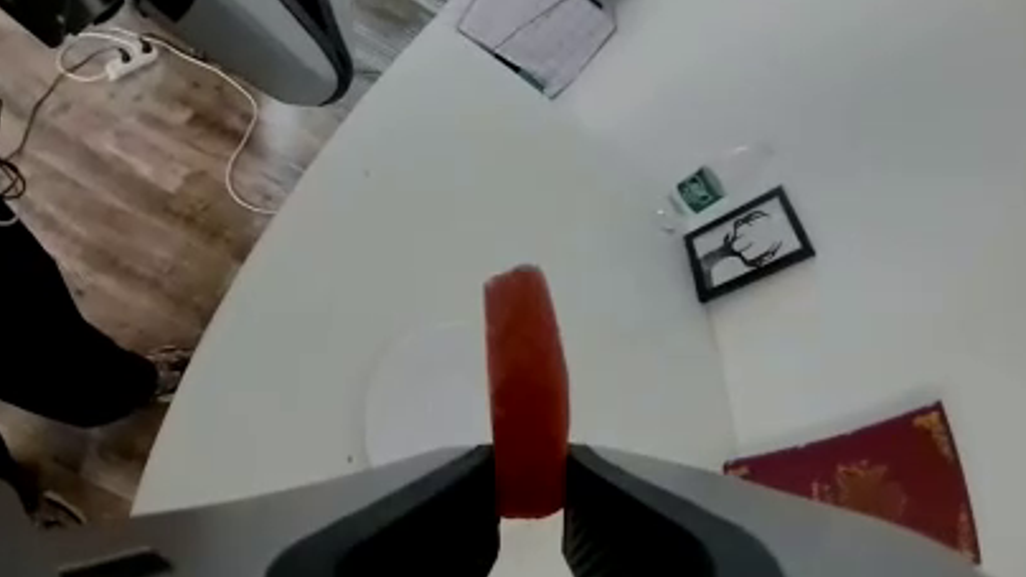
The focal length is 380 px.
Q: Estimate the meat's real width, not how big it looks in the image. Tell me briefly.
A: Somewhere near 2.0 centimeters.
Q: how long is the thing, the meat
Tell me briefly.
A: It comes to about 7.1 centimeters.
